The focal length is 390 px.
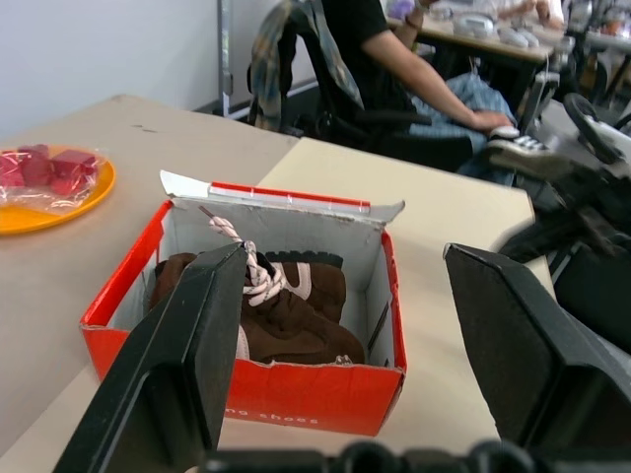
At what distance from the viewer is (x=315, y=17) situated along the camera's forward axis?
1.004 meters

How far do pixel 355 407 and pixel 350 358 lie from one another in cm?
3.1

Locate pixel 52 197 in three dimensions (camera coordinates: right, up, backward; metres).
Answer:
(-0.290, 0.043, -0.425)

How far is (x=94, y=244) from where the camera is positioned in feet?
1.304

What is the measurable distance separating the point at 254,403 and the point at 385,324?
10.4 centimetres

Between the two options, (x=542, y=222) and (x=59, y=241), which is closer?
(x=542, y=222)

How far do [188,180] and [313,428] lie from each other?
226 mm

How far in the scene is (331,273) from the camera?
1.018ft

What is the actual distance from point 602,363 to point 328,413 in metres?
0.216

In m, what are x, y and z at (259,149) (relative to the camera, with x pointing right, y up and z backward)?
(-0.090, 0.143, -0.634)

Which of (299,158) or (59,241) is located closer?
(59,241)

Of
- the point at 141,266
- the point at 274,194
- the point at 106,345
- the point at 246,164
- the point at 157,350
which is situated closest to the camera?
the point at 157,350

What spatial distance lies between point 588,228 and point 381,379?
166mm

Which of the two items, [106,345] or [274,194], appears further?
[274,194]

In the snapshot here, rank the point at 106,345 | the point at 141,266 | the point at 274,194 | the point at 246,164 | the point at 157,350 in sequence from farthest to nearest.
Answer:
the point at 246,164
the point at 274,194
the point at 141,266
the point at 106,345
the point at 157,350

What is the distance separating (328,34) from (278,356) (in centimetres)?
98.3

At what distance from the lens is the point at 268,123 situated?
1.096 meters

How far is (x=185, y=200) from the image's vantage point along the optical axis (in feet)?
1.071

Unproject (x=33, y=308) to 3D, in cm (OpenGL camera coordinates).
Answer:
(-24.0, -6.2, -32.6)

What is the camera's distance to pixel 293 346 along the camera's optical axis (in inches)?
9.96

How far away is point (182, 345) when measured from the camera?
6.1cm

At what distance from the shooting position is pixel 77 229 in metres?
0.414

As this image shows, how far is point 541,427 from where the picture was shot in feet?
0.218
